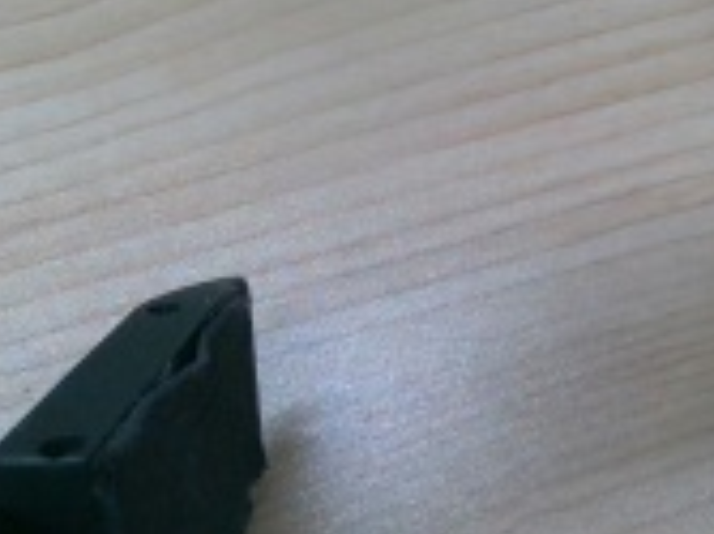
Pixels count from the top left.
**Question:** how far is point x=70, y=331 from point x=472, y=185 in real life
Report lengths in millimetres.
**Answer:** 54 mm

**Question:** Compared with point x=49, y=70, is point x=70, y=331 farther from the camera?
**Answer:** no

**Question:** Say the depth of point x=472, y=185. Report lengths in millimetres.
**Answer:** 124 mm

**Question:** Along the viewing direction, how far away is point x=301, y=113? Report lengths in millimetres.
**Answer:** 133 mm

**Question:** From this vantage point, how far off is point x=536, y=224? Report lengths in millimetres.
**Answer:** 120 mm

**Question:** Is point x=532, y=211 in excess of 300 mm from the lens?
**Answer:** no

